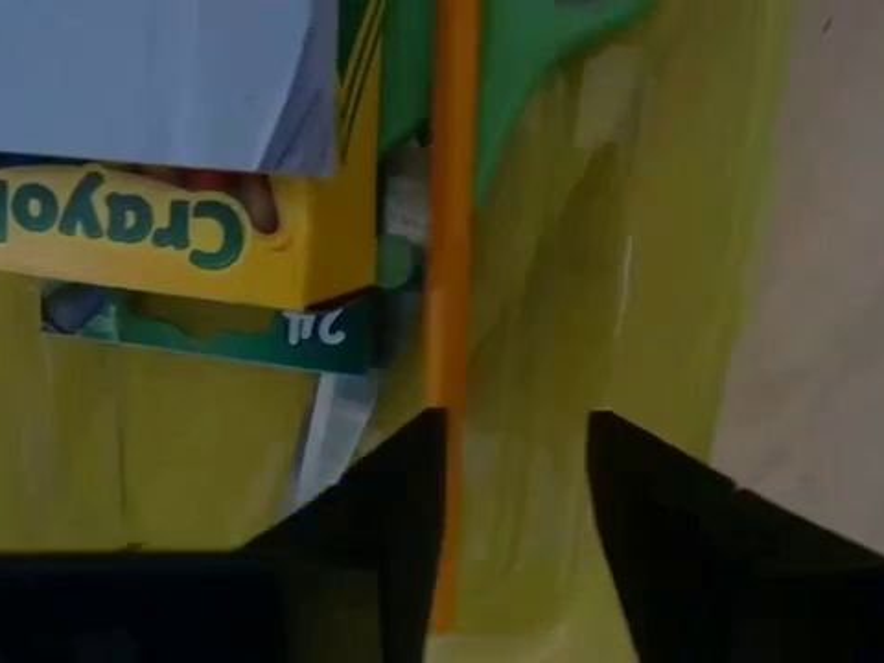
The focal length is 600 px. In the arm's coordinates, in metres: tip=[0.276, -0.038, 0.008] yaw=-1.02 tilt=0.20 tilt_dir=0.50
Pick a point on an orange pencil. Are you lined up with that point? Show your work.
Orange pencil: pixel (452, 277)
Spot straight below the gripper: (515, 409)
Offset right in the image ≈ -0.013 m
Offset up in the image ≈ 0.030 m
Image right, in the arm's axes = (cos(yaw), sin(yaw)) = (cos(-1.02), sin(-1.02)) = (0.523, -0.852)
Image up, in the arm's axes = (-sin(yaw), cos(yaw)) = (0.852, 0.523)
Move = offset right × image right + offset up × image up = -0.013 × (0.523, -0.852) + 0.030 × (0.852, 0.523) = (0.019, 0.027) m
Target = tip + move = (0.276, -0.038) + (0.019, 0.027) = (0.295, -0.011) m
Distance to move = √(0.019² + 0.027²) = 0.033 m
Lined up (within 0.02 m)? 0.033 ≥ 0.02, so no
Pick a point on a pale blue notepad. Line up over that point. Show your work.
Pale blue notepad: pixel (96, 74)
Spot straight below the gripper: (515, 409)
Offset right in the image ≈ -0.062 m
Offset up in the image ≈ 0.060 m
Image right, in the arm's axes = (cos(yaw), sin(yaw)) = (cos(-1.02), sin(-1.02)) = (0.523, -0.852)
Image up, in the arm's axes = (-sin(yaw), cos(yaw)) = (0.852, 0.523)
Move = offset right × image right + offset up × image up = -0.062 × (0.523, -0.852) + 0.060 × (0.852, 0.523) = (0.019, 0.084) m
Target = tip + move = (0.276, -0.038) + (0.019, 0.084) = (0.295, 0.046) m
Distance to move = √(0.019² + 0.084²) = 0.086 m
Already lined up (within 0.02 m)? 0.086 ≥ 0.02, so no
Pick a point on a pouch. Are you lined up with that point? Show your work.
Pouch: pixel (522, 525)
Spot straight below the gripper: (515, 409)
Offset right in the image ≈ 0.002 m
Offset up in the image ≈ -0.028 m
Image right, in the arm's axes = (cos(yaw), sin(yaw)) = (cos(-1.02), sin(-1.02)) = (0.523, -0.852)
Image up, in the arm's axes = (-sin(yaw), cos(yaw)) = (0.852, 0.523)
Move = offset right × image right + offset up × image up = 0.002 × (0.523, -0.852) + (-0.028) × (0.852, 0.523) = (-0.023, -0.016) m
Target = tip + move = (0.276, -0.038) + (-0.023, -0.016) = (0.253, -0.054) m
Distance to move = √((-0.023)² + (-0.016)²) = 0.028 m
Lined up (within 0.02 m)? 0.028 ≥ 0.02, so no
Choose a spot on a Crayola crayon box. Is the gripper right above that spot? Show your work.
Crayola crayon box: pixel (118, 220)
Spot straight below the gripper: (515, 409)
Offset right in the image ≈ -0.064 m
Offset up in the image ≈ 0.041 m
Image right, in the arm's axes = (cos(yaw), sin(yaw)) = (cos(-1.02), sin(-1.02)) = (0.523, -0.852)
Image up, in the arm's axes = (-sin(yaw), cos(yaw)) = (0.852, 0.523)
Move = offset right × image right + offset up × image up = -0.064 × (0.523, -0.852) + 0.041 × (0.852, 0.523) = (0.001, 0.076) m
Target = tip + move = (0.276, -0.038) + (0.001, 0.076) = (0.277, 0.038) m
Distance to move = √(0.001² + 0.076²) = 0.076 m
Lined up (within 0.02 m)? 0.076 ≥ 0.02, so no
